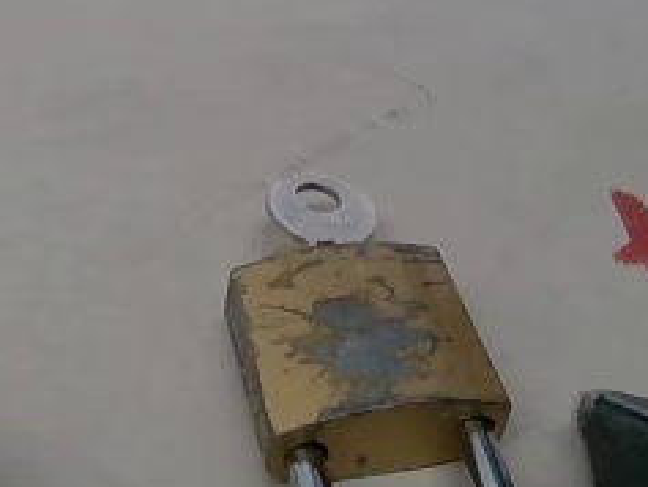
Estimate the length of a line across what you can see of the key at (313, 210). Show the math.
Actual size ≈ 1.2 cm
Edges: (269, 210), (373, 210)
Apparent size = 373 - 269 = 104 px
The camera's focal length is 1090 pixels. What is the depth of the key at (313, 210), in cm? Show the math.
Distance = focal length × actual size / apparent size = 1090 × 1.2 / 104 = 12.6 cm
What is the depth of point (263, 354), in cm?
10.2
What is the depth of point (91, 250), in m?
0.12
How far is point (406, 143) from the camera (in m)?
0.13
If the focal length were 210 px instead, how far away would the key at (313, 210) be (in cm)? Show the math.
Distance = focal length × actual size / apparent size = 210 × 1.2 / 104 = 2.4 cm
